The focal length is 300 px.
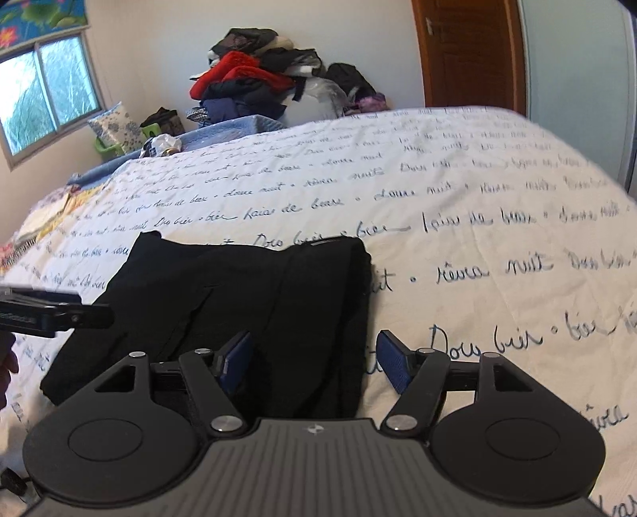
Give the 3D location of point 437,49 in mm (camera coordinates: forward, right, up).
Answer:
(1699, 919, 1684)

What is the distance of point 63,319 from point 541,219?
40.3 centimetres

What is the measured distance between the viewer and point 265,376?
14.0 centimetres

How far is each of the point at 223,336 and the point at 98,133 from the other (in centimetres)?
273.5

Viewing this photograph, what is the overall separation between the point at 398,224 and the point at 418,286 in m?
0.08

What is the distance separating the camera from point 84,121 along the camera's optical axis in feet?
5.94

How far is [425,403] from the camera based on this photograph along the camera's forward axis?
6.4cm

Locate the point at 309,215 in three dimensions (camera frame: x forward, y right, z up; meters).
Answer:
(0.312, -0.009, 0.056)

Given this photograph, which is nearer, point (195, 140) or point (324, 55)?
point (195, 140)

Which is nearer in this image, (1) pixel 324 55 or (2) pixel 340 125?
(2) pixel 340 125

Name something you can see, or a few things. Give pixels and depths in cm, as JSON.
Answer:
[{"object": "bed", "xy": [478, 247], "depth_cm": 21.7}]

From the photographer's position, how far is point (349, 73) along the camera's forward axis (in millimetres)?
1876

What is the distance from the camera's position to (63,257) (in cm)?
42.1

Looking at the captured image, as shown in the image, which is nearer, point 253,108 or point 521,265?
point 521,265

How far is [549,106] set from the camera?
788 millimetres

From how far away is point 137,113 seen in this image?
231.8cm

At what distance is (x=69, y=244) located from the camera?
460 mm

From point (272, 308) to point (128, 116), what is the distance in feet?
9.29
